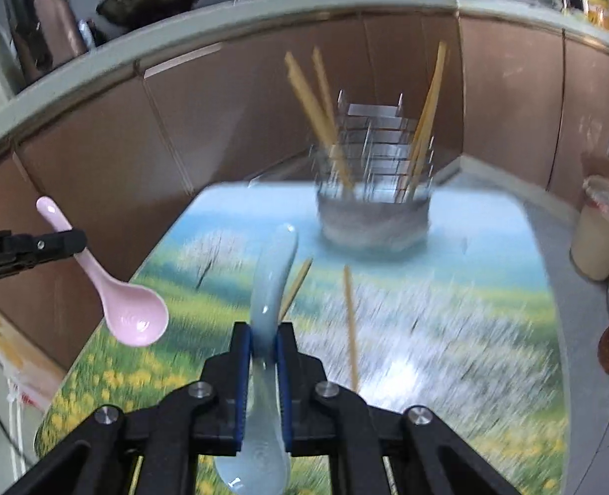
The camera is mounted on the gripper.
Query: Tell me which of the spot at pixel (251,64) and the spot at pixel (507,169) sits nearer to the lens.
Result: spot at pixel (251,64)
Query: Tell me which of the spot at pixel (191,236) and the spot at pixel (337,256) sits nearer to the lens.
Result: spot at pixel (337,256)
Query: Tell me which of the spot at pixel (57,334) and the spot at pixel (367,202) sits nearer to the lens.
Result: spot at pixel (367,202)
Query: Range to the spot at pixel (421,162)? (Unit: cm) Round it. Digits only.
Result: 32
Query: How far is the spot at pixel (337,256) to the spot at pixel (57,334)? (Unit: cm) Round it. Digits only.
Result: 63
